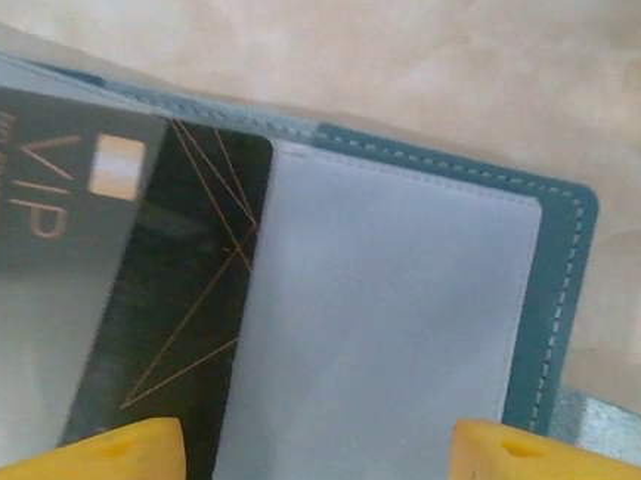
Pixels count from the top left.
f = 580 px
Q1. How far into the scene is the point at x=321, y=186, counting from the camera (inches)? Leave out the unit.
A1. 4.3

Q2. What's the range from the camera to the point at x=566, y=123 (inches)? Leave out the unit.
A2. 4.7

Q3. Tell me the distance from the viewpoint to the point at x=631, y=49. Give it in inches. Leave out the unit.
A3. 4.7

Q4. Let me know the depth of the point at x=554, y=253. Give it in inches. Leave out the unit.
A4. 4.5

Q5. Looking at this photo, what's the depth of the point at x=220, y=455 (inches)? Leave out the unit.
A5. 4.4

